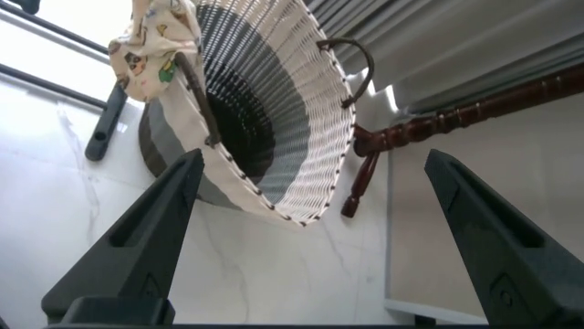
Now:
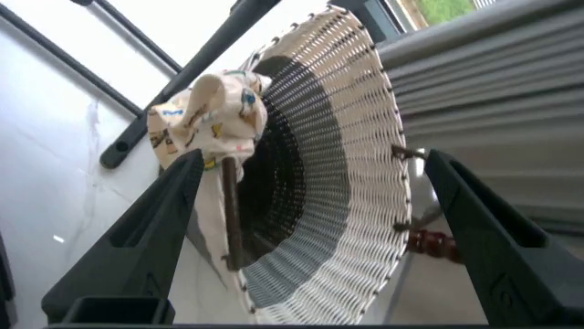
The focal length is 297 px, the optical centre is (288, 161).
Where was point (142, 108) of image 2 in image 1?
[105, 100]
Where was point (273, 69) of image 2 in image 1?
[202, 23]
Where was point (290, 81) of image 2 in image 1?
[221, 30]
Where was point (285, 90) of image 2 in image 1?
[220, 40]
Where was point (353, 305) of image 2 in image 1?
[332, 174]
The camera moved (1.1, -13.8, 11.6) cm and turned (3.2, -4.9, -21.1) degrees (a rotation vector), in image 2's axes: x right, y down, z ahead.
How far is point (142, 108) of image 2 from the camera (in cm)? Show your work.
In image 1: (105, 100)
Lens distortion: small
Corrected for the turn = (105, 100) rotated by (-3.2, 4.9, 21.1) degrees = (169, 65)
Parallax in y = 65 - 108 = -43 px
Pixels from centre = 65 - 161 = -96 px
Depth = (focal length * move down - pixels from centre * move ahead) / parallax = (297 * (-13.8) - (-96) * 11.6) / (-43) = (-4098.6 - (-1113.6)) / (-43) = -2985 / (-43) = 69.4 cm
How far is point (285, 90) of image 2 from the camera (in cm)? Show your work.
In image 1: (220, 40)
Lens distortion: small
Corrected for the turn = (220, 40) rotated by (-3.2, 4.9, 21.1) degrees = (290, 48)
Parallax in y = 48 - 90 = -42 px
Pixels from centre = 48 - 161 = -113 px
Depth = (focal length * move down - pixels from centre * move ahead) / parallax = (297 * (-13.8) - (-113) * 11.6) / (-42) = (-4098.6 - (-1310.8)) / (-42) = -2787.8 / (-42) = 66.4 cm
